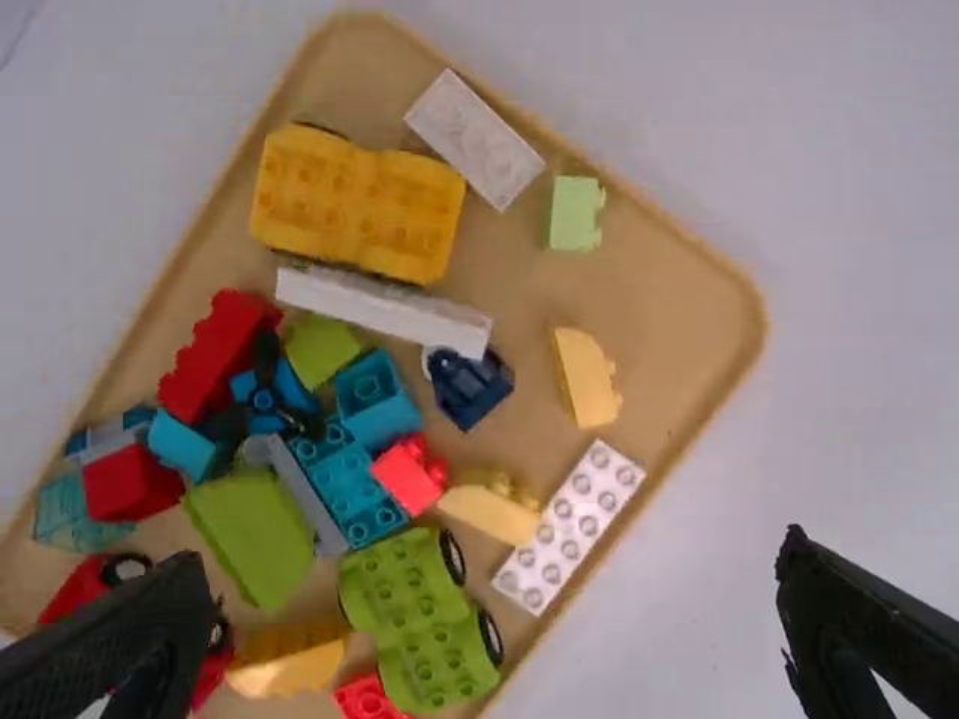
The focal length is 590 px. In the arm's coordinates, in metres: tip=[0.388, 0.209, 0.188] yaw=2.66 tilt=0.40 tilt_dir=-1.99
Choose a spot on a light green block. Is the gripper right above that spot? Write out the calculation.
Light green block: at (576, 213)
Spot straight below the gripper: (504, 407)
Error right in the image ≈ 0.032 m
Error up in the image ≈ 0.094 m
Image right, in the arm's axes = (cos(yaw), sin(yaw)) = (cos(2.66), sin(2.66)) = (-0.886, 0.463)
Image up, in the arm's axes = (-sin(yaw), cos(yaw)) = (-0.463, -0.886)
Move = error right × image right + error up × image up = 0.032 × (-0.886, 0.463) + 0.094 × (-0.463, -0.886) = (-0.072, -0.068) m
New position = tip + move = (0.388, 0.209) + (-0.072, -0.068) = (0.316, 0.141) m
Distance to move = √((-0.072)² + (-0.068)²) = 0.099 m
Lined up (within 0.02 m)? 0.099 ≥ 0.02, so no
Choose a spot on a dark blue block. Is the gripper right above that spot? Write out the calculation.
Dark blue block: at (468, 385)
Spot straight below the gripper: (504, 407)
Error right in the image ≈ -0.017 m
Error up in the image ≈ 0.015 m
Image right, in the arm's axes = (cos(yaw), sin(yaw)) = (cos(2.66), sin(2.66)) = (-0.886, 0.463)
Image up, in the arm's axes = (-sin(yaw), cos(yaw)) = (-0.463, -0.886)
Move = error right × image right + error up × image up = -0.017 × (-0.886, 0.463) + 0.015 × (-0.463, -0.886) = (0.008, -0.021) m
New position = tip + move = (0.388, 0.209) + (0.008, -0.021) = (0.396, 0.188) m
Distance to move = √(0.008² + (-0.021)²) = 0.022 m
Lined up (within 0.02 m)? 0.022 ≥ 0.02, so no
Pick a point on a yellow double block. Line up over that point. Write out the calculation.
Yellow double block: at (360, 202)
Spot straight below the gripper: (504, 407)
Error right in the image ≈ -0.068 m
Error up in the image ≈ 0.100 m
Image right, in the arm's axes = (cos(yaw), sin(yaw)) = (cos(2.66), sin(2.66)) = (-0.886, 0.463)
Image up, in the arm's axes = (-sin(yaw), cos(yaw)) = (-0.463, -0.886)
Move = error right × image right + error up × image up = -0.068 × (-0.886, 0.463) + 0.100 × (-0.463, -0.886) = (0.014, -0.120) m
New position = tip + move = (0.388, 0.209) + (0.014, -0.120) = (0.402, 0.089) m
Distance to move = √(0.014² + (-0.120)²) = 0.121 m
Lined up before the move (within 0.02 m)? 0.121 ≥ 0.02, so no
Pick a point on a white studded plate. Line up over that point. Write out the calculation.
White studded plate: at (570, 525)
Spot straight below the gripper: (504, 407)
Error right in the image ≈ 0.033 m
Error up in the image ≈ -0.062 m
Image right, in the arm's axes = (cos(yaw), sin(yaw)) = (cos(2.66), sin(2.66)) = (-0.886, 0.463)
Image up, in the arm's axes = (-sin(yaw), cos(yaw)) = (-0.463, -0.886)
Move = error right × image right + error up × image up = 0.033 × (-0.886, 0.463) + (-0.062) × (-0.463, -0.886) = (-0.001, 0.070) m
New position = tip + move = (0.388, 0.209) + (-0.001, 0.070) = (0.387, 0.279) m
Distance to move = √((-0.001)² + 0.070²) = 0.070 m
Lined up before the move (within 0.02 m)? 0.070 ≥ 0.02, so no
